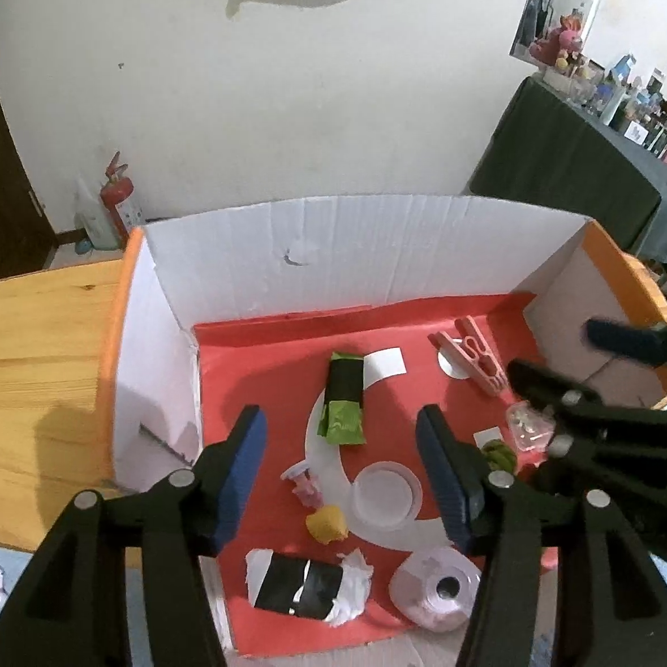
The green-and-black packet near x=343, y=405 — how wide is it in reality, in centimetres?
2.3 cm
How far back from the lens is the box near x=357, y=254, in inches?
7.5 in
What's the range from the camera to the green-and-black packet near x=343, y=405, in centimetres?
19.7 cm
